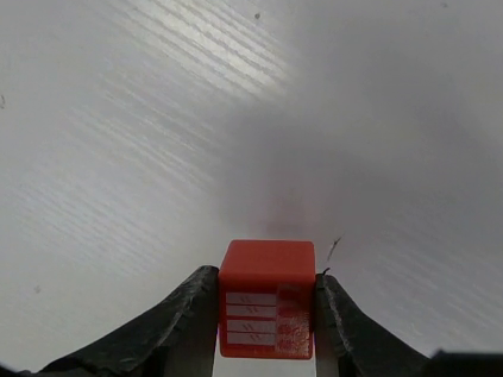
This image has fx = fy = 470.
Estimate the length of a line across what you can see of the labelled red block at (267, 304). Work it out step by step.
True size ≈ 3.8 cm
Edges: (267, 240), (267, 357)
Size in the image = 357 - 240 = 117 px
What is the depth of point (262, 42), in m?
0.168
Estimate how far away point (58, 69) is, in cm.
17.5
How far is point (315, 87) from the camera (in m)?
0.173
